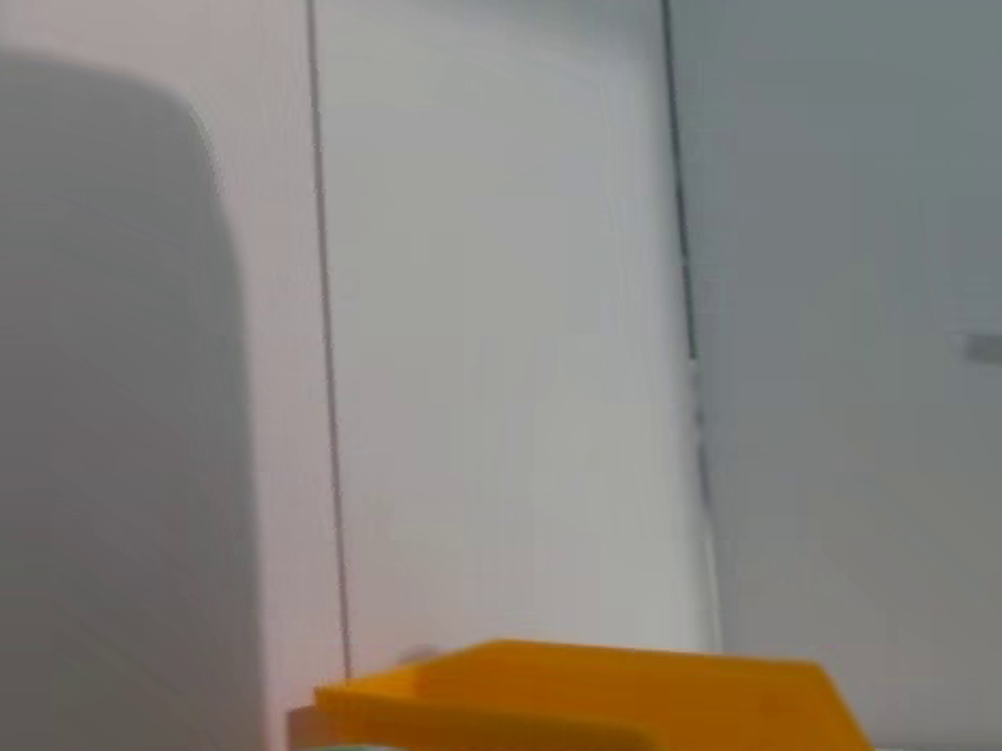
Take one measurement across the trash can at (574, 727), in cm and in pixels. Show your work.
Real size ≈ 24.8 cm
Opposite edges: (307, 708), (874, 749)
Apparent size = √((874 - 307)² + (749 - 708)²) = 568 px
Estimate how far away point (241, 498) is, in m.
0.59
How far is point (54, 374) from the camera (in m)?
0.53
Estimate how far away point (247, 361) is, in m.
0.61
